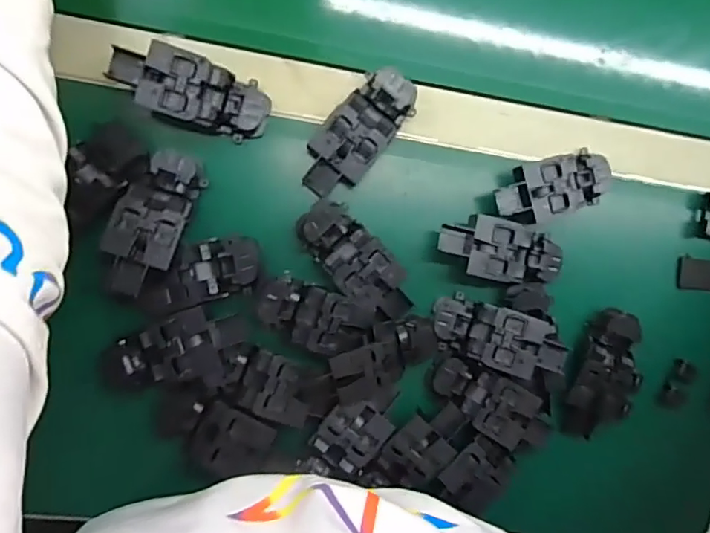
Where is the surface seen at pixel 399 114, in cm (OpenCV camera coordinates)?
(3.3, -10.8, 37.2)

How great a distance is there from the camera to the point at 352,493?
0.289 m

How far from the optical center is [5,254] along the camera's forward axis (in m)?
0.251

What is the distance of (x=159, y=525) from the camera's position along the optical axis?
0.251 m

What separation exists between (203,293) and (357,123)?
157 mm

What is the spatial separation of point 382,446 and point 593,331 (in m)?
0.185

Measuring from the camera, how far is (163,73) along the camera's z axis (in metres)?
0.350

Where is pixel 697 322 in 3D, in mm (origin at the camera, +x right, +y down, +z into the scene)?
(284, 46, 411)

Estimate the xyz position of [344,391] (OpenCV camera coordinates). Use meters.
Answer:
(-0.007, 0.087, 0.361)

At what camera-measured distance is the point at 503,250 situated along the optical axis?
37.1 centimetres

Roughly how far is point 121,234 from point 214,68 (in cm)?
12.5

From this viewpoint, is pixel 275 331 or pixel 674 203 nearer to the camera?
pixel 275 331

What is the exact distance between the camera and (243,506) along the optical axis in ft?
0.908

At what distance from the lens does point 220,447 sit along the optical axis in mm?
360

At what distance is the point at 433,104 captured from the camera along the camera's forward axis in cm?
37.9

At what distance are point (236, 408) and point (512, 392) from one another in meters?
0.200

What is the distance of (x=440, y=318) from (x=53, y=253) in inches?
9.66

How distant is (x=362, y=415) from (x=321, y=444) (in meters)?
0.035

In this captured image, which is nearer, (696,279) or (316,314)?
(316,314)

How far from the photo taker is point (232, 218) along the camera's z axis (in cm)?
37.9

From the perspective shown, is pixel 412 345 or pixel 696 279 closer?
pixel 412 345
